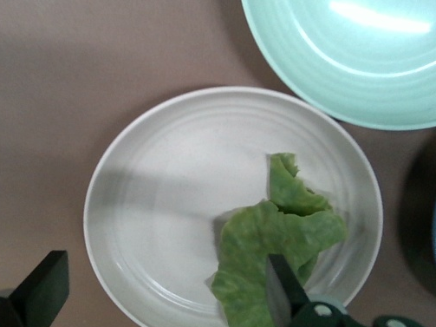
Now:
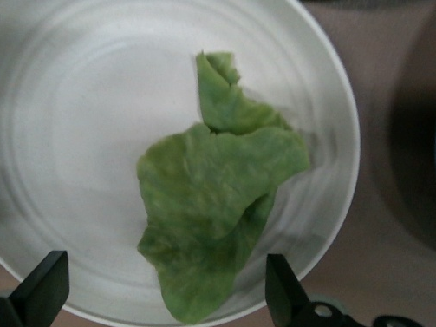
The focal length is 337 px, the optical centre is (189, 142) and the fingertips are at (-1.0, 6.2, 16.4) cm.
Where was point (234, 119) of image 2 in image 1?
[294, 200]
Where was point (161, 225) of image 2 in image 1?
[231, 272]
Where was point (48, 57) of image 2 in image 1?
[162, 148]
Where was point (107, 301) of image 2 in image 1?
out of view
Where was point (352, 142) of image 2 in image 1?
[377, 221]
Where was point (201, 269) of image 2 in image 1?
[263, 307]
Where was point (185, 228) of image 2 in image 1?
[252, 276]
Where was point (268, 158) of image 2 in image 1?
[320, 232]
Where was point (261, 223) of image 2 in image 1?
[308, 274]
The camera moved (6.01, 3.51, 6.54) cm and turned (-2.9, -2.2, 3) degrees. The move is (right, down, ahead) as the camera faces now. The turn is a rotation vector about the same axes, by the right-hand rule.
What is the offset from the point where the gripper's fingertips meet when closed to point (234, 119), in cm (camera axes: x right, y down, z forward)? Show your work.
In image 1: (294, 200)
Lens distortion: small
With the camera's turn undone = (294, 200) rotated by (2.9, 2.2, -3) degrees = (310, 177)
Shift in x = 310 - 234 = 76 px
Pixels from centre = 310 - 189 = 121 px
Depth = (focal length × move right - pixels from centre × move ahead) / shift = (337 × 6.01 - 121 × 6.54) / 76 = (2025.37 - 791.34) / 76 = 1234.03 / 76 = 16.2 cm
Right of the camera = (x - centre x) × depth / focal length = (234 - 189) × 16.2 / 337 = 2.2 cm
Down from the camera = (y - centre y) × depth / focal length = (119 - 142) × 16.2 / 337 = -1.1 cm
Offset = (right, down, depth) - fingertips = (2.2, -1.1, 16.2) - (-1.0, 6.2, 16.4) = (3.2, -7.3, -0.2) cm
Would closing now pinch that exact spot? no
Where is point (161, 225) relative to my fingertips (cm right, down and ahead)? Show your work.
In image 1: (231, 272)
Lens distortion: small
With the camera's turn undone = (231, 272) rotated by (2.9, 2.2, -3) degrees = (250, 251)
Shift in x = 250 - 161 = 89 px
Pixels from centre = 250 - 189 = 61 px
Depth = (focal length × move right - pixels from centre × move ahead) / shift = (337 × 6.01 - 61 × 6.54) / 89 = (2025.37 - 398.94) / 89 = 1626.43 / 89 = 18.3 cm
Right of the camera = (x - centre x) × depth / focal length = (161 - 189) × 18.3 / 337 = -1.5 cm
Down from the camera = (y - centre y) × depth / focal length = (225 - 142) × 18.3 / 337 = 4.5 cm
Offset = (right, down, depth) - fingertips = (-1.5, 4.5, 18.3) - (-1.0, 6.2, 16.4) = (-0.5, -1.7, 1.9) cm
Would closing now pinch that exact spot? no
